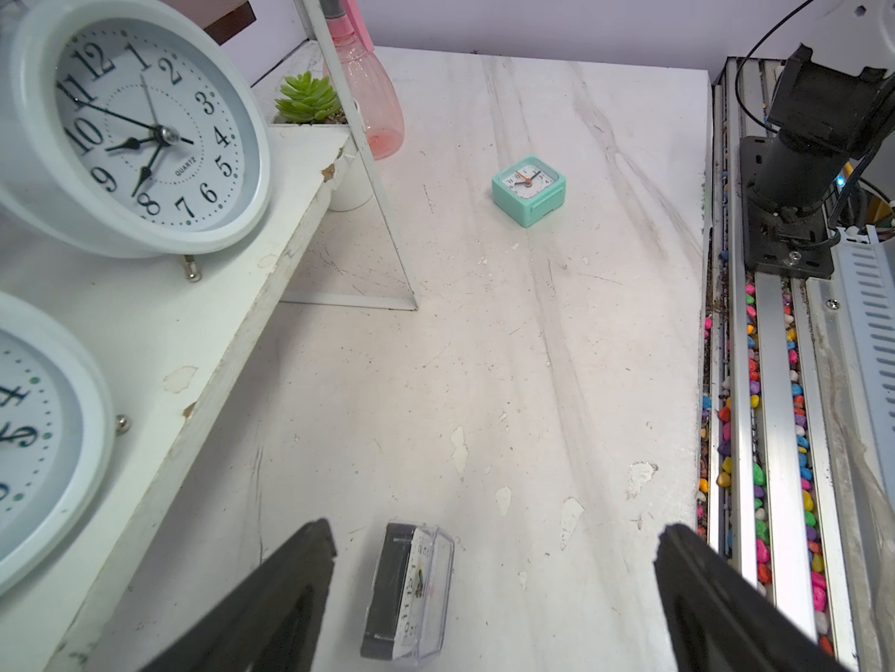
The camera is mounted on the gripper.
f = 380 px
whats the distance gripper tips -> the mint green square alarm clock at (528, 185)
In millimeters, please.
Roughly 373 millimetres.
